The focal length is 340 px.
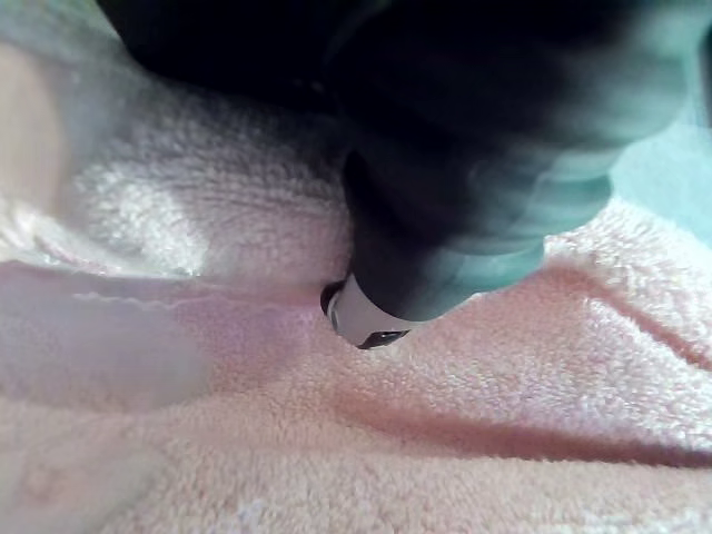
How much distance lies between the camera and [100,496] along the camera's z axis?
0.380 feet

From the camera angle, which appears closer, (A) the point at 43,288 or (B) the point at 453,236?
(B) the point at 453,236

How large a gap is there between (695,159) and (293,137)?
0.19 metres

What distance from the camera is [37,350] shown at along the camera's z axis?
0.13 metres

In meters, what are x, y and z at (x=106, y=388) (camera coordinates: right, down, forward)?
(-0.104, 0.045, 0.136)

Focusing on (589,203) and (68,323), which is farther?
(68,323)

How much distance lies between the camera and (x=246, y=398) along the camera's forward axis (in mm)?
138

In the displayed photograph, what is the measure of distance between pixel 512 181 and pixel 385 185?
2.8cm

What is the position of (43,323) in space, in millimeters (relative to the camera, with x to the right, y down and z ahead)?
(-131, 19, 137)

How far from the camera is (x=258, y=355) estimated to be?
5.52 inches

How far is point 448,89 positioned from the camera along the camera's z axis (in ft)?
0.20

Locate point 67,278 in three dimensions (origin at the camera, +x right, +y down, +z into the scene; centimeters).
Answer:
(-12.5, 0.1, 14.2)

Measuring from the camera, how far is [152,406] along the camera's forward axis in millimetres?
136

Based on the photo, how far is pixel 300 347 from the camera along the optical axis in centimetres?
14.0

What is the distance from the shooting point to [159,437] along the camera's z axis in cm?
13.3

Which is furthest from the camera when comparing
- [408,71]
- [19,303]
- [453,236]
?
[19,303]

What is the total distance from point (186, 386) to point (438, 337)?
0.342 feet

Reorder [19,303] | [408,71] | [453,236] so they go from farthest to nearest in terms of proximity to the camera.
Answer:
[19,303] → [453,236] → [408,71]

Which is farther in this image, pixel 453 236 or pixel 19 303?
pixel 19 303

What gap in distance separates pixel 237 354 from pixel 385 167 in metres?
0.10

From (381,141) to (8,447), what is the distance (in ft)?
0.54

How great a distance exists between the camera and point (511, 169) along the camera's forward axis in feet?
0.22

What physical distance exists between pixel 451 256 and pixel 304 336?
7.8cm
